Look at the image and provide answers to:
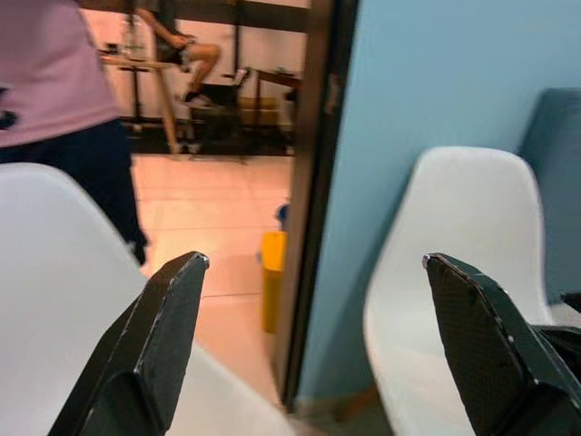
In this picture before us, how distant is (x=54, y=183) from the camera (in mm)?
565

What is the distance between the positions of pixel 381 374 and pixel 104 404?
658mm

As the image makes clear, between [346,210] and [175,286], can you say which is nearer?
[175,286]

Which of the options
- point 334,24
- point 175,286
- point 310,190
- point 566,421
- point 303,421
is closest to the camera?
point 566,421

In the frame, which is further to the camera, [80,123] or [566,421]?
[80,123]

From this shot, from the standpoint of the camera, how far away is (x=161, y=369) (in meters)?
0.076

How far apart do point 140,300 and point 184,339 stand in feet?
0.058

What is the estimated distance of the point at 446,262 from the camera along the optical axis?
0.330 feet

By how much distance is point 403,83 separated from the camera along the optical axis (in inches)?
26.26

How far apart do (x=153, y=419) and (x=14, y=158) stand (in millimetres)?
654

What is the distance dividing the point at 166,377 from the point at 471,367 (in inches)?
2.68

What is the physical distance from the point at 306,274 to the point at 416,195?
11.92 inches

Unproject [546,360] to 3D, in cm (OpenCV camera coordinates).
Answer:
(4.7, 2.6, 6.8)

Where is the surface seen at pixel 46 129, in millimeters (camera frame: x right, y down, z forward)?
(-397, -140, 594)

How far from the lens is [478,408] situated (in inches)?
3.19

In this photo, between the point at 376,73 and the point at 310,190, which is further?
the point at 310,190

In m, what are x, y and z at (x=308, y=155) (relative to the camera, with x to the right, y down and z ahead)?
(0.032, -0.129, 0.786)

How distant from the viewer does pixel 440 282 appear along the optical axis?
4.08 inches

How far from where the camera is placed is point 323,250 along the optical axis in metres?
0.810

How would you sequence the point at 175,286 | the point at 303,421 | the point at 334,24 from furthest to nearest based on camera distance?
the point at 303,421 → the point at 334,24 → the point at 175,286

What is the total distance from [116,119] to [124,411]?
753mm

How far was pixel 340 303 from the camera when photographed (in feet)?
2.871

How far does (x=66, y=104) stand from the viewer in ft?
2.021
